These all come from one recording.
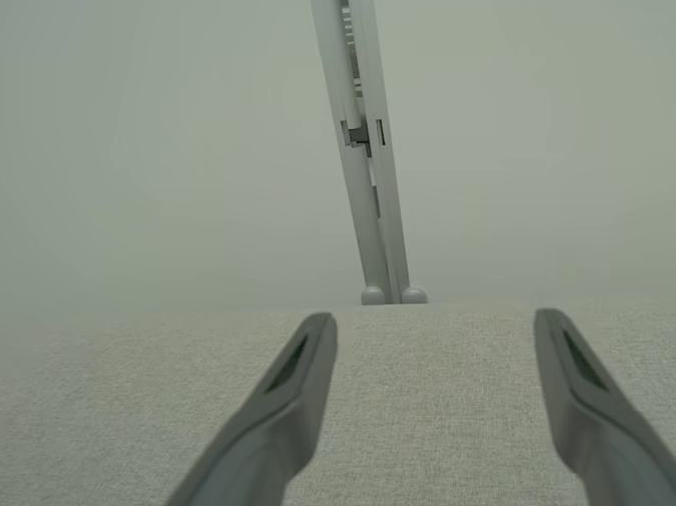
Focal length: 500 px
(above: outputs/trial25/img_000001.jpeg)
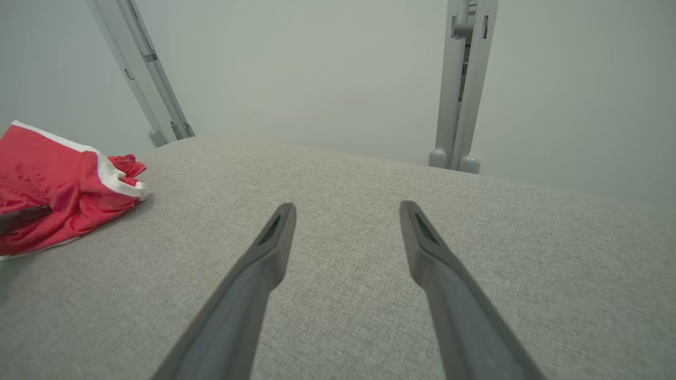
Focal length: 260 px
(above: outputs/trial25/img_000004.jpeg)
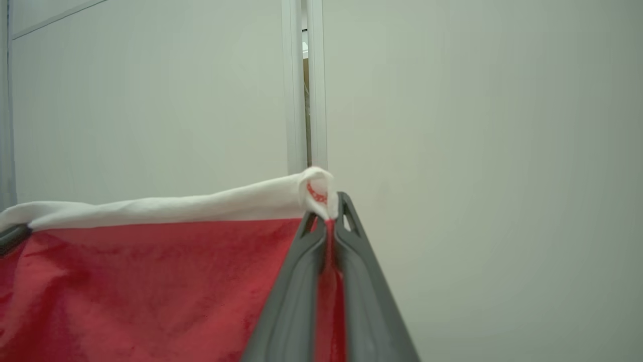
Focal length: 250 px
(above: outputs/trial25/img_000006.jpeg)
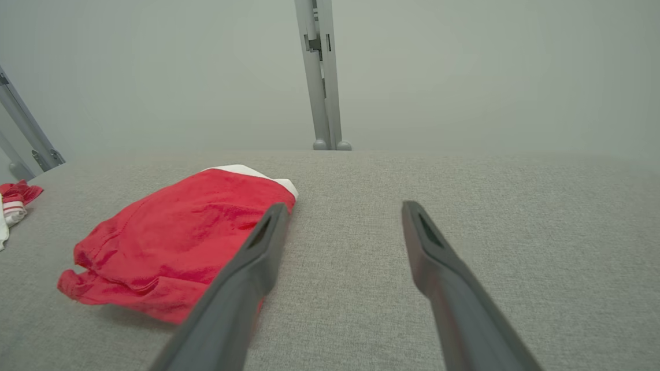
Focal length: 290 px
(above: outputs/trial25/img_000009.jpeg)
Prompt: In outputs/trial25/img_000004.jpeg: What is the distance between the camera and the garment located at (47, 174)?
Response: About 0.258m

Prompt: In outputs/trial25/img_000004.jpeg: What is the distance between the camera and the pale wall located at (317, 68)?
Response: About 0.644m

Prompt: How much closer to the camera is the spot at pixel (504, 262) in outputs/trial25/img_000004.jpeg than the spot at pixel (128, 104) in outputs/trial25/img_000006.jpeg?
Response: 0.469m

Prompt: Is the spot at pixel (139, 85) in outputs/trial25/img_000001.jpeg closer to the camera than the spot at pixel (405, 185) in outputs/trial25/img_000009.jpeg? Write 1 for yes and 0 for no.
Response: 0

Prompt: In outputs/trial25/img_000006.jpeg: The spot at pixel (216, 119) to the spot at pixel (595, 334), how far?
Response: About 0.822m

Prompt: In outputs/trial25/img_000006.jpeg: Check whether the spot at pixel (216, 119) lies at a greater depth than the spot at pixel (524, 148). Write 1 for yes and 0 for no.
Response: 1

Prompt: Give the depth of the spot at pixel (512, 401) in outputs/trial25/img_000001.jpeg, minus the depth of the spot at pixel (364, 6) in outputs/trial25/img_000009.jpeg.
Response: -0.283m

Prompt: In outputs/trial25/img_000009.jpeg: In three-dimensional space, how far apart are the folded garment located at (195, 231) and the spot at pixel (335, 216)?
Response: About 0.143m

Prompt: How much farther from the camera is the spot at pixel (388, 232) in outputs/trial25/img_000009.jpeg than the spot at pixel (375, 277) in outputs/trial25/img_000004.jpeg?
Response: 0.105m

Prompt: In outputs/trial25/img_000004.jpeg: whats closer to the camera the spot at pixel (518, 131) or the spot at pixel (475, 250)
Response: The spot at pixel (475, 250)

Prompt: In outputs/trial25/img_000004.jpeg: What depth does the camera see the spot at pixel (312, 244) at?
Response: About 0.221m

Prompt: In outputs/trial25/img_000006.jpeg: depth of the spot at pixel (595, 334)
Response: About 0.372m

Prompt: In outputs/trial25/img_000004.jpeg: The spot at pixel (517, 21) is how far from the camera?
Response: About 0.405m

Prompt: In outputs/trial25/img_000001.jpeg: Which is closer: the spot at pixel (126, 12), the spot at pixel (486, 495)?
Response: The spot at pixel (486, 495)

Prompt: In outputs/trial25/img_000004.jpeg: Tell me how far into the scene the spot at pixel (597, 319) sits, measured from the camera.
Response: About 0.147m

